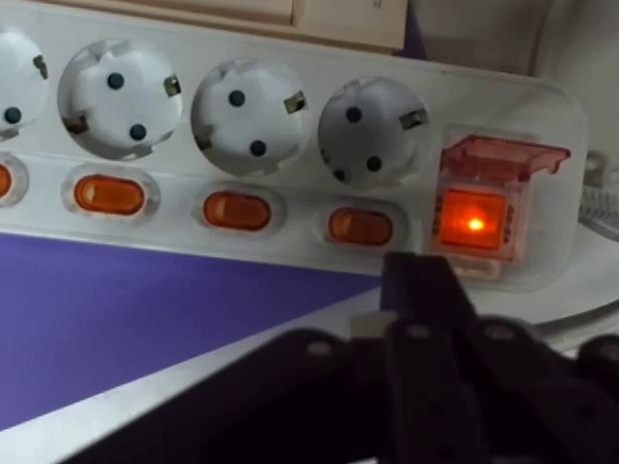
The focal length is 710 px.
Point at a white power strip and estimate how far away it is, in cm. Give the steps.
Pixel: (73, 94)
Edge pixels: (100, 242), (129, 18)
Size in the image = sqrt((129 - 100)^2 + (242 - 18)^2) = 226 px
Actual size ≈ 7.3 cm
Distance from the camera = focal length * actual size / size in the image = 710 * 7.3 / 226 = 22.9 cm
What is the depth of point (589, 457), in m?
0.089
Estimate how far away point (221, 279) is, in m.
0.274
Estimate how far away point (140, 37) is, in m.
0.229
